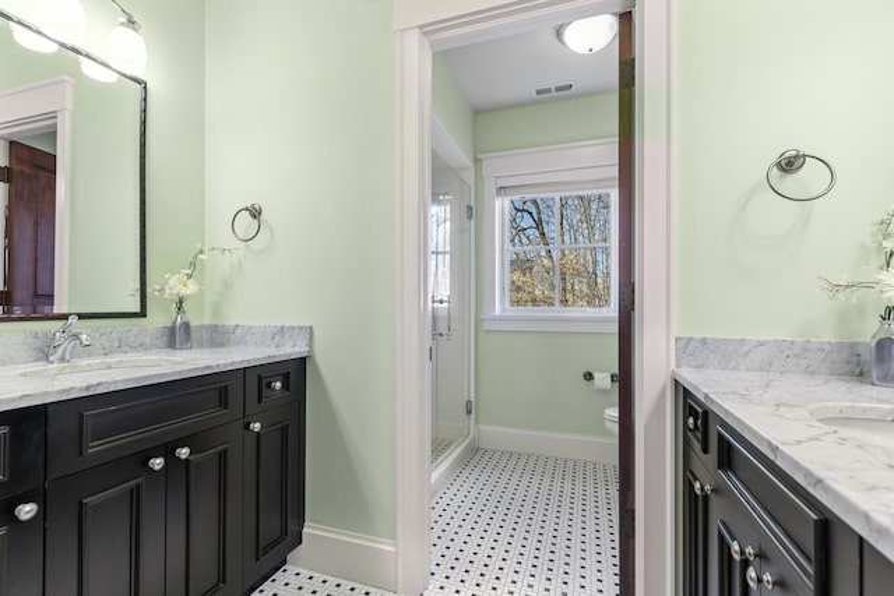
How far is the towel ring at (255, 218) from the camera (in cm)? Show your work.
Opposite edges: (246, 205), (246, 243)
Actual size ≈ 16.5 cm
Apparent size = 243 - 205 = 38 px
Focal length ≈ 420 px
Depth = focal length * actual size / apparent size = 420 * 16.5 / 38 = 182.4 cm
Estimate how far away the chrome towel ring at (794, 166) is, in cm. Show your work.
Opposite edges: (765, 175), (836, 175)
Actual size ≈ 20.5 cm
Apparent size = 836 - 765 = 71 px
Depth = focal length * actual size / apparent size = 420 * 20.5 / 71 = 121.3 cm
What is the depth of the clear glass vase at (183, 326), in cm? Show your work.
Opposite edges: (180, 308), (183, 349)
Actual size ≈ 16.6 cm
Apparent size = sqrt((183 - 180)^2 + (349 - 308)^2) = 41 px
Depth = focal length * actual size / apparent size = 420 * 16.6 / 41 = 170.0 cm
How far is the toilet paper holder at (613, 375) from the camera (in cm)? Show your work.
Opposite edges: (581, 375), (618, 377)
Actual size ≈ 24.7 cm
Apparent size = sqrt((618 - 581)^2 + (377 - 375)^2) = 37 px
Depth = focal length * actual size / apparent size = 420 * 24.7 / 37 = 280.4 cm
